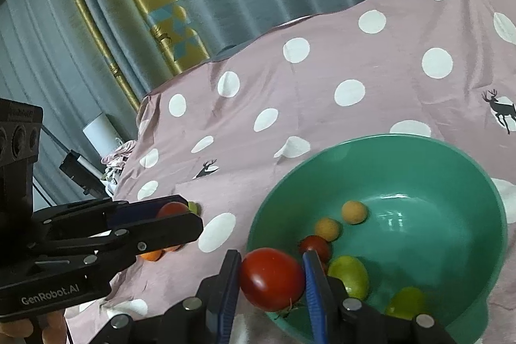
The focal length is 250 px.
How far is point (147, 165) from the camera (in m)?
0.685
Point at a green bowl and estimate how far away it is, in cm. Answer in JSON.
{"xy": [433, 231], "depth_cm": 20.1}
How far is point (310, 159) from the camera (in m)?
0.247
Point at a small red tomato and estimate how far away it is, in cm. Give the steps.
Position in the image: (313, 242)
Edges: (300, 241), (331, 252)
Apparent span = √((331 − 300)² + (252 − 241)²) = 33 px
Physical span ≈ 3.4 cm
Depth = focal length × physical span / apparent span = 250 × 3.4 / 33 = 25.8 cm
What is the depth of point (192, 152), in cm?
63.0
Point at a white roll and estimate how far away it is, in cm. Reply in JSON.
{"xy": [101, 132], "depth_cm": 104.4}
